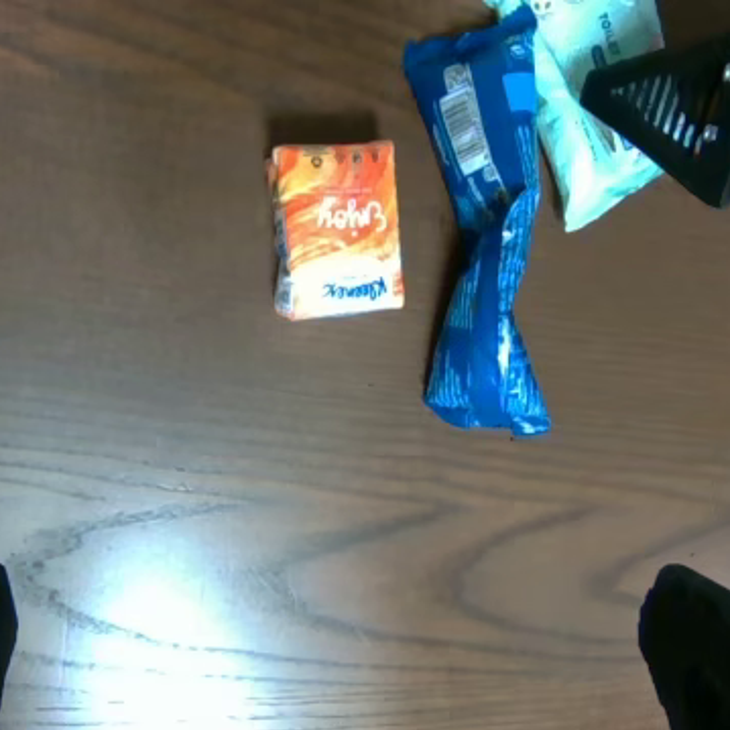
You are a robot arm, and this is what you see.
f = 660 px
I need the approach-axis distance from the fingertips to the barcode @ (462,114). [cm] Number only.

23.9

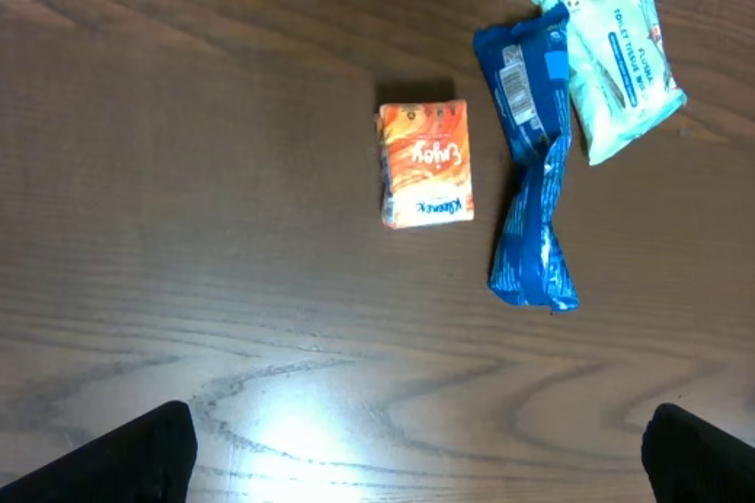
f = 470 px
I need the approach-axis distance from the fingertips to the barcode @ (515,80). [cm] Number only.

24.0

